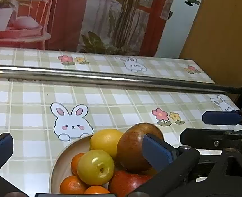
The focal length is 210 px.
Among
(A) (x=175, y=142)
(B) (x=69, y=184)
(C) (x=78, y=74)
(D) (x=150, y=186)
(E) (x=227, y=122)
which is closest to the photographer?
(D) (x=150, y=186)

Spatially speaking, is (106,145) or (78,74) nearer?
(106,145)

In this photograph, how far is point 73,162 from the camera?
28.0 cm

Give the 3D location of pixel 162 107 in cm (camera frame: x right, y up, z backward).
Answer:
(10.2, -2.1, -50.6)

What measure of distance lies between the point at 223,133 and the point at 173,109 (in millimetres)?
334

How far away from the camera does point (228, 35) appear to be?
0.710 meters

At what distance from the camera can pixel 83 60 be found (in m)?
0.567

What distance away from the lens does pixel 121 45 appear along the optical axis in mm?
878

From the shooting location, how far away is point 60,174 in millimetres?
270

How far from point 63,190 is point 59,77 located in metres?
0.268

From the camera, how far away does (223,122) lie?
27.1 cm

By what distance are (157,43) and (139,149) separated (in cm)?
78.8

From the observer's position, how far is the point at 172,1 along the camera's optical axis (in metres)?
0.843

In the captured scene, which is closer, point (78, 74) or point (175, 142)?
point (175, 142)

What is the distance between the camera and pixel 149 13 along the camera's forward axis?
0.833 metres

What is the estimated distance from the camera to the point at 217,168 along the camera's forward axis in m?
0.081

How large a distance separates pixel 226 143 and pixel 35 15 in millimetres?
690

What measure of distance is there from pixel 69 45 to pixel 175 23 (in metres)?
0.758

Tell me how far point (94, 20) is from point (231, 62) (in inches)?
22.21

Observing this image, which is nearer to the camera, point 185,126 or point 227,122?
point 227,122

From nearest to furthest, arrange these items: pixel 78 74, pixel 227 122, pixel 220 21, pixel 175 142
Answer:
pixel 227 122 → pixel 175 142 → pixel 78 74 → pixel 220 21

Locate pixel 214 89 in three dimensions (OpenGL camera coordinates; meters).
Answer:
(0.311, 0.024, -0.645)

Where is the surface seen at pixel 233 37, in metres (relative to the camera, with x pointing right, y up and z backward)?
(0.448, 0.221, -0.702)
